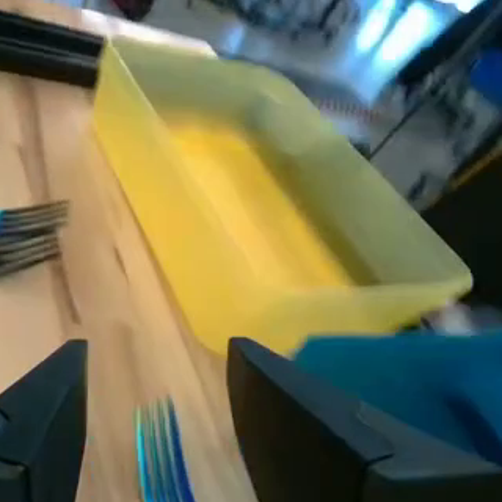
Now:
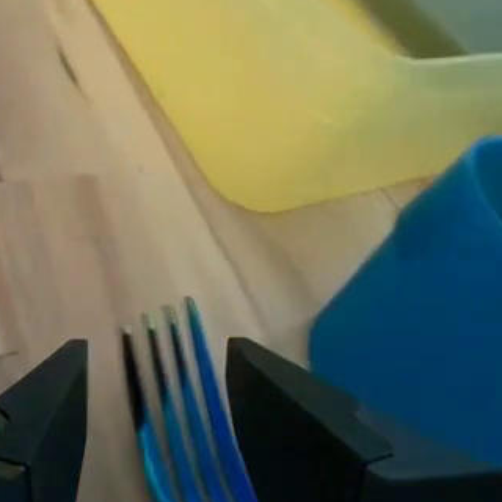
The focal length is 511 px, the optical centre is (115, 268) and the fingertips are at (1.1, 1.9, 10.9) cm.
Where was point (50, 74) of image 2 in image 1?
[109, 264]
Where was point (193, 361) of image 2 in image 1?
[169, 432]
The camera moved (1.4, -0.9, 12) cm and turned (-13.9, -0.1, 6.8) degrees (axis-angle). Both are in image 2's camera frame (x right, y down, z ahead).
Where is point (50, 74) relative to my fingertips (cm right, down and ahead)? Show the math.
Same point in image 1: (109, 264)
Lens distortion: small
Corrected for the turn = (109, 264) rotated by (13.9, 0.1, -6.8) degrees = (102, 138)
Shift in y = 138 - 74 = 64 px
Pixels from centre = 138 - 268 = -130 px
Depth = (focal length * move down - pixels from centre * move ahead) / shift = (511 * (-0.9) - (-130) * 12) / 64 = (-459.9 - (-1560)) / 64 = 1100.1 / 64 = 17.2 cm
Right of the camera = (x - centre x) * depth / focal length = (50 - 115) * 17.2 / 511 = -2.2 cm
Down from the camera = (y - centre y) * depth / focal length = (74 - 268) * 17.2 / 511 = -6.5 cm
From the fingertips = (right, down, depth) - fingertips = (-2.2, -6.5, 17.2) - (1.1, 1.9, 10.9) = (-3.3, -8.4, 6.3) cm
If I closed now, would that point be between the fingertips? no
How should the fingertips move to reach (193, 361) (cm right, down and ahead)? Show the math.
Same point in image 1: (169, 432)
Lens distortion: small
Corrected for the turn = (169, 432) rotated by (13.9, 0.1, -6.8) degrees = (179, 296)
Shift in y = 296 - 361 = -65 px
Pixels from centre = 296 - 268 = 28 px
Depth = (focal length * move down - pixels from centre * move ahead) / shift = (511 * (-0.9) - 28 * 12) / (-65) = (-459.9 - 336) / (-65) = -795.9 / (-65) = 12.2 cm
Right of the camera = (x - centre x) * depth / focal length = (193 - 115) * 12.2 / 511 = 1.9 cm
Down from the camera = (y - centre y) * depth / focal length = (361 - 268) * 12.2 / 511 = 2.2 cm
From the fingertips = (right, down, depth) - fingertips = (1.9, 2.2, 12.2) - (1.1, 1.9, 10.9) = (0.8, 0.3, 1.3) cm
If I closed now, would that point be between the fingertips? maybe
